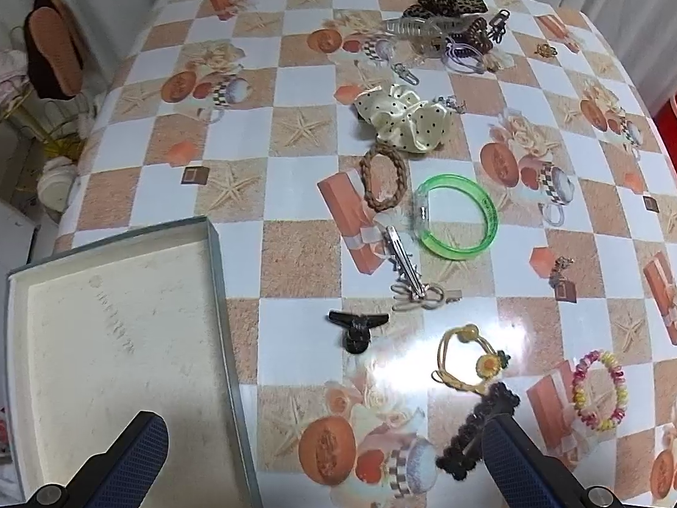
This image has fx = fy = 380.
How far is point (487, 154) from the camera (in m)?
0.322
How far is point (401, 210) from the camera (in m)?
0.308
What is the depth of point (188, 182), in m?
0.315
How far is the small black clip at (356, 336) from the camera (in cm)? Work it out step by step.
True size ≈ 3.0 cm
Opposite edges: (356, 353), (358, 314)
Apparent size = √((358 - 356)² + (353 - 314)²) = 39 px
Distance = focal length × true size / apparent size = 380 × 3.0 / 39 = 29.2 cm
